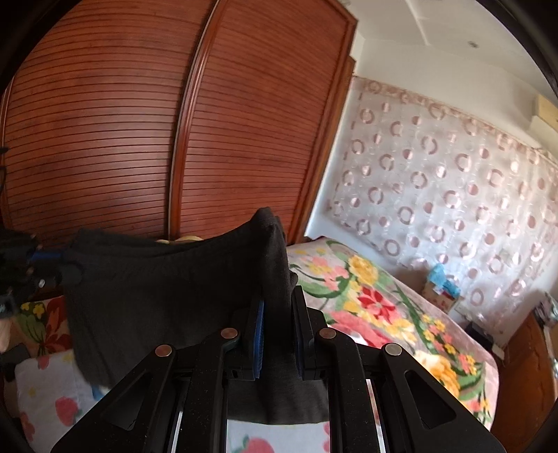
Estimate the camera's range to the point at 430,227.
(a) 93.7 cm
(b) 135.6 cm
b

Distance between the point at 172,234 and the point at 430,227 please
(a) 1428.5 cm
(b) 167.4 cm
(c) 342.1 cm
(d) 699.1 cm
b

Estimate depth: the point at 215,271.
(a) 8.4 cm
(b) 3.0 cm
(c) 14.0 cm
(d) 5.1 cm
c

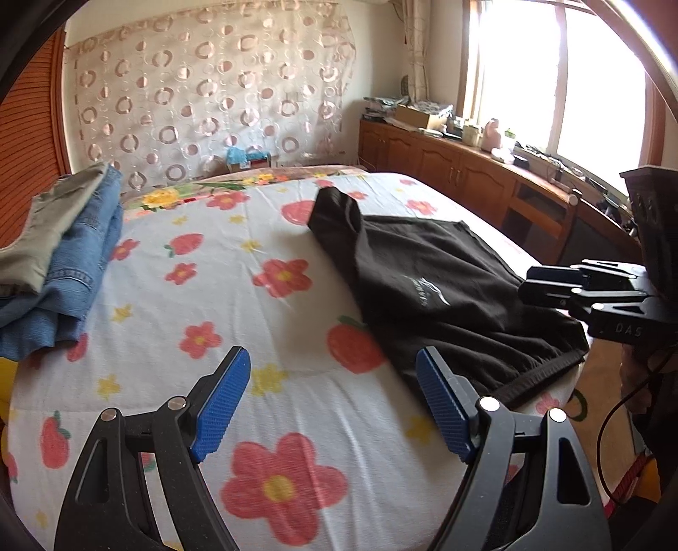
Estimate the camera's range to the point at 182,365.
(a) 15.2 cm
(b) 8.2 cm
a

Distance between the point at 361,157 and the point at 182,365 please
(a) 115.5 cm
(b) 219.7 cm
b

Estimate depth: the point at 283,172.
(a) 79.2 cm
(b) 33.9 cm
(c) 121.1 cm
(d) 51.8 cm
c

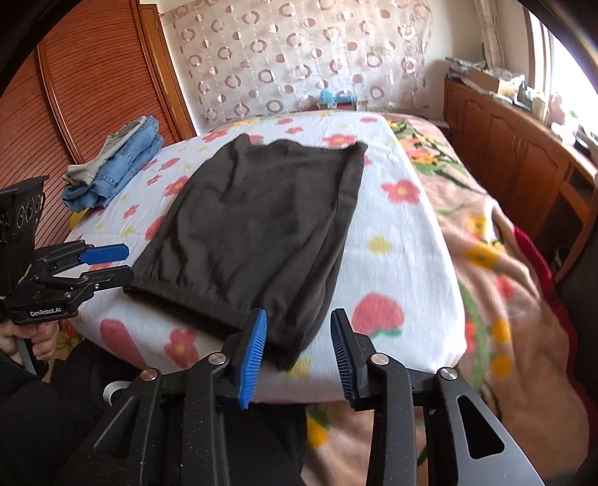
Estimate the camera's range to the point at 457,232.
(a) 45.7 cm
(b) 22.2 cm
a

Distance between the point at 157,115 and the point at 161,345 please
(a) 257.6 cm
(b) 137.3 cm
b

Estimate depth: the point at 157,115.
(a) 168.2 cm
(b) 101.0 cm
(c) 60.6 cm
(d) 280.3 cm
b

